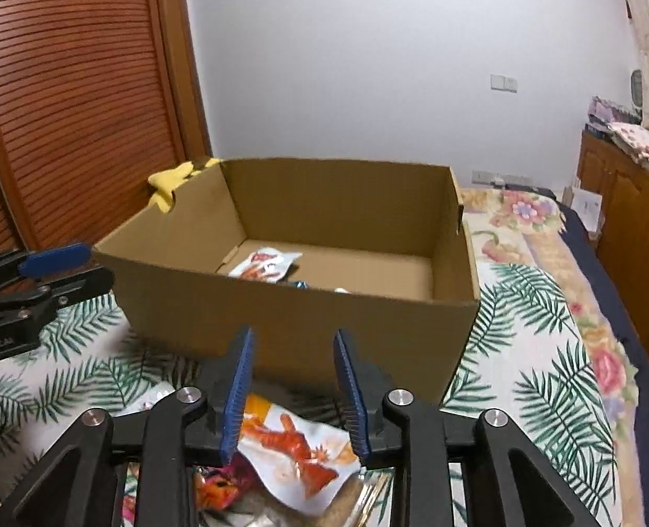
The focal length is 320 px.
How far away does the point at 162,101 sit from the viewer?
97.3 centimetres

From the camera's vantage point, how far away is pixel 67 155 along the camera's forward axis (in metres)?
0.636

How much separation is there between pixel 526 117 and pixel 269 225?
74.12 inches

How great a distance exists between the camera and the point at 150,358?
0.943ft

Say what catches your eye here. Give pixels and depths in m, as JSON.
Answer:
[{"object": "crayfish-print pouch", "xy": [302, 454], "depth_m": 0.174}]

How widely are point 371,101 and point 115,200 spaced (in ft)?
4.985

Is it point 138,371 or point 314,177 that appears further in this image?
point 314,177

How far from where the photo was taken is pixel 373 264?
16.05 inches

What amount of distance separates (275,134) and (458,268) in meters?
2.048

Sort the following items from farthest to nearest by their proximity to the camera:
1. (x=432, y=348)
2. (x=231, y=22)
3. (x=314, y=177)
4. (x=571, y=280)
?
(x=231, y=22) → (x=571, y=280) → (x=314, y=177) → (x=432, y=348)

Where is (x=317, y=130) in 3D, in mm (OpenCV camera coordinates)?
(-36, -851, 1949)

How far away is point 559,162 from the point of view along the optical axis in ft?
5.259

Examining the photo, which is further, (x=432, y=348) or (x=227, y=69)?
(x=227, y=69)

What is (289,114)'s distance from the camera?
75.78 inches

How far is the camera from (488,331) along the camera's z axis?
29.9cm

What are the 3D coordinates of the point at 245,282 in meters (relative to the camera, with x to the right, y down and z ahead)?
(-0.048, 0.011, 0.191)

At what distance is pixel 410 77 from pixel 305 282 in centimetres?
172.6

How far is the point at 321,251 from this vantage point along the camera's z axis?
0.436 m
